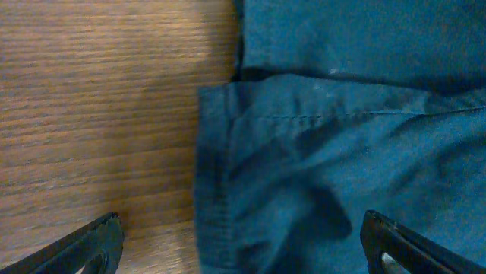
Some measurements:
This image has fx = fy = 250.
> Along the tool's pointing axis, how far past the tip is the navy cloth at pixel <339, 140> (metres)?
0.039
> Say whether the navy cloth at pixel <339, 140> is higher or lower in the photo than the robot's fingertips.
higher
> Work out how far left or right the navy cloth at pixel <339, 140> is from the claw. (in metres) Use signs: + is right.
0.049
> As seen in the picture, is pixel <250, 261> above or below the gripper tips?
below
